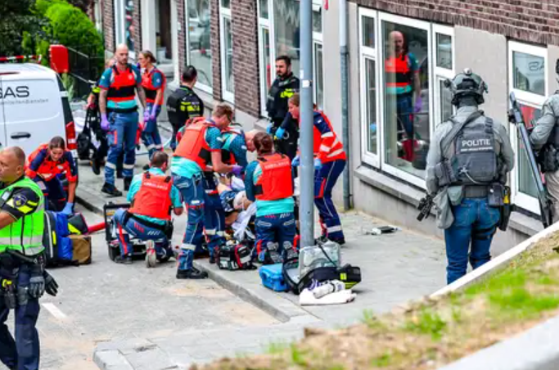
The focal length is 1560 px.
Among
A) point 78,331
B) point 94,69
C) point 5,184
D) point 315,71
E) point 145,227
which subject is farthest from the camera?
point 94,69

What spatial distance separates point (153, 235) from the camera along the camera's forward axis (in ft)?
52.5

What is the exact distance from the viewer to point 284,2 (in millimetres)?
21114

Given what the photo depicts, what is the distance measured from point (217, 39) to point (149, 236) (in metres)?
8.74

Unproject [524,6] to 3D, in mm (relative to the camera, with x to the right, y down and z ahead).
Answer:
(2294, -1676, 14551)

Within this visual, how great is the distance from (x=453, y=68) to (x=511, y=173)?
5.12 feet

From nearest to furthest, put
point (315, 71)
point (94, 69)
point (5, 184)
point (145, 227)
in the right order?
point (5, 184)
point (145, 227)
point (315, 71)
point (94, 69)

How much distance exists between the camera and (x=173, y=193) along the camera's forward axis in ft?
51.5

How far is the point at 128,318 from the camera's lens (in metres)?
13.7

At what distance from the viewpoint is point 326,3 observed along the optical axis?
1933 cm

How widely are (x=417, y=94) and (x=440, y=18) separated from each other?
1.25 m

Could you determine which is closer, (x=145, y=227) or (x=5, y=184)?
(x=5, y=184)

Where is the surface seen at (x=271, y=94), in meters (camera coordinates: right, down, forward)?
(-0.10, -1.07, 18.44)

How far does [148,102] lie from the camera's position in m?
21.8

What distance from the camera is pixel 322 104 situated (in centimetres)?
2008

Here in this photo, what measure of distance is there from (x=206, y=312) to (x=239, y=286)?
0.70 meters

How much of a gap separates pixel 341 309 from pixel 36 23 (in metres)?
14.0

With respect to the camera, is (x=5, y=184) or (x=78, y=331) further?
(x=78, y=331)

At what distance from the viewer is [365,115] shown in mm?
18780

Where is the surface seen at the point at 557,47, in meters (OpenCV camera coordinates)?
(2.50, -1.23, 13.95)

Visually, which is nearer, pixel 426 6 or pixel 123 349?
pixel 123 349

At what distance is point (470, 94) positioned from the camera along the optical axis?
11414mm

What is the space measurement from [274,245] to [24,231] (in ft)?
15.1
